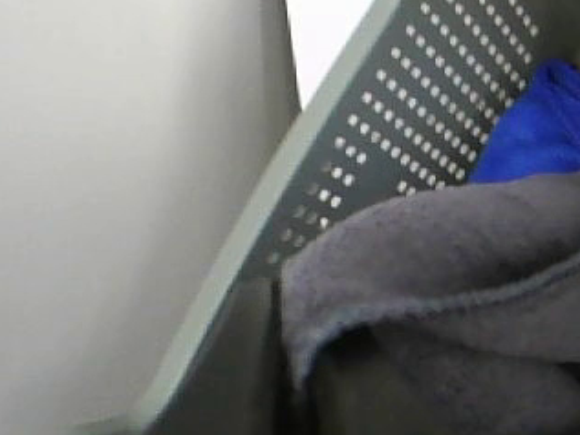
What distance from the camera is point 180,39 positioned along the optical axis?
1.708ft

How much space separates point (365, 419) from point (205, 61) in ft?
1.543

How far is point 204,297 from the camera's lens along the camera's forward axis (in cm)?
34.7

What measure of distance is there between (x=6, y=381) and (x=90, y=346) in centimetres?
5.0

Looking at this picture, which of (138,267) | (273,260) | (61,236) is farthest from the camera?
(138,267)

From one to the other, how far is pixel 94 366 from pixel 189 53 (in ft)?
0.616

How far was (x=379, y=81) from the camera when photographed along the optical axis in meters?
0.345

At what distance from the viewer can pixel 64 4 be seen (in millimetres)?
444

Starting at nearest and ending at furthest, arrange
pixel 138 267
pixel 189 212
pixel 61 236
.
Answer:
pixel 61 236 < pixel 138 267 < pixel 189 212

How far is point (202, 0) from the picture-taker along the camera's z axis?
54.1cm

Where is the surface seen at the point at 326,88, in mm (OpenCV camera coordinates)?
(14, -49, 337)

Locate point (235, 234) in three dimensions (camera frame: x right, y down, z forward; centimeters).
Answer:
(-2.1, 0.6, 34.5)

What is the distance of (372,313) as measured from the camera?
104 millimetres

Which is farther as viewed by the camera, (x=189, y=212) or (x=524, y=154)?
(x=189, y=212)

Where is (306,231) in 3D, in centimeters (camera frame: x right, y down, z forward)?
(0.6, 0.5, 35.9)

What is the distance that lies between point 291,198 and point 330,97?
0.041 meters

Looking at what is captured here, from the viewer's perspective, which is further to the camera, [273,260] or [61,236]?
[61,236]

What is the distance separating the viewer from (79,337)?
0.442 m

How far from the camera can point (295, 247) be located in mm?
359

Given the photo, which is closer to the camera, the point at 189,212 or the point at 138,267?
the point at 138,267

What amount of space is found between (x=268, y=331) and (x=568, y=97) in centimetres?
30.6

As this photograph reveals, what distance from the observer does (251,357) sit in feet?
0.317
